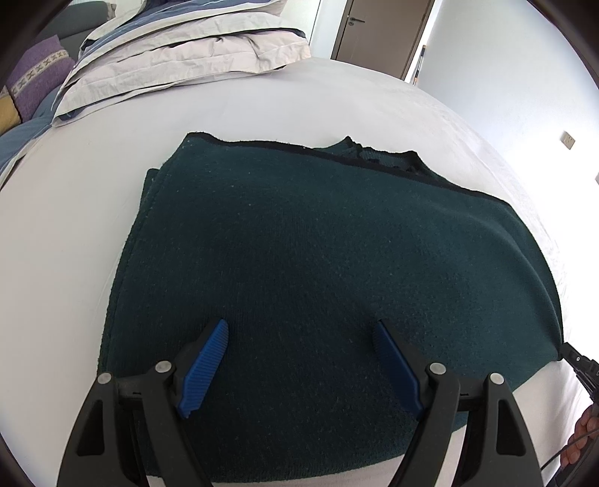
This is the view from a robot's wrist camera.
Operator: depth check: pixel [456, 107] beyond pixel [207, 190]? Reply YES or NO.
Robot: YES.
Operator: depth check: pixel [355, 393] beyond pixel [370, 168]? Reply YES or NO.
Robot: NO.
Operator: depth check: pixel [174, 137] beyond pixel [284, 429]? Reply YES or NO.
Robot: YES.
